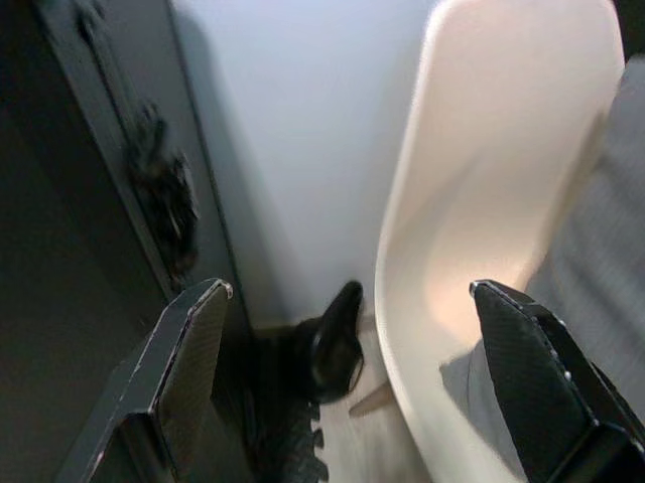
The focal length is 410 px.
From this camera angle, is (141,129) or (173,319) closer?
(173,319)

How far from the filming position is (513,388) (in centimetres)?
9.1

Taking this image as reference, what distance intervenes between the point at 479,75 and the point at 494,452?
1.196 feet

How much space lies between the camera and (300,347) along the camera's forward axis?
82.5 cm

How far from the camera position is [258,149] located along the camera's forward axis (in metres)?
0.61

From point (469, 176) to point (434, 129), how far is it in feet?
0.24

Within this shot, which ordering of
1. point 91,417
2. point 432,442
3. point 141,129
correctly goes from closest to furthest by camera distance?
point 91,417, point 141,129, point 432,442

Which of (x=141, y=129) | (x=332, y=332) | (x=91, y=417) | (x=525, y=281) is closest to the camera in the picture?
(x=91, y=417)

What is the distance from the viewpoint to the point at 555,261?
41.7cm

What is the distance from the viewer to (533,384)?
0.08m

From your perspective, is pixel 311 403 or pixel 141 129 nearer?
pixel 141 129

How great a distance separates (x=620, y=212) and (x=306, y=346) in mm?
597

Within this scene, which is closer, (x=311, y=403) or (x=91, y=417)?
(x=91, y=417)

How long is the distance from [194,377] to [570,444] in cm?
7.0

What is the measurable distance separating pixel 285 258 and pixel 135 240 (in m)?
0.53

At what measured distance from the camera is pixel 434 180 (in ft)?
1.49

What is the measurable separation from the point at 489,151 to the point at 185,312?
0.43 meters

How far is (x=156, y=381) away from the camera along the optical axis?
70mm

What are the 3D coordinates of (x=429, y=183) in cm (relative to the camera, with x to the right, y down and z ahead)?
(11.6, -6.3, 45.5)

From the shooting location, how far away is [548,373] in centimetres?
7.7

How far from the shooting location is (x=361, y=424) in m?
0.81

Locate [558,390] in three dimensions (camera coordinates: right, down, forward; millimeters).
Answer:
(43, 28, 75)

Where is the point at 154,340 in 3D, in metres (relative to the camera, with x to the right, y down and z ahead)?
(-0.033, 0.019, 0.078)
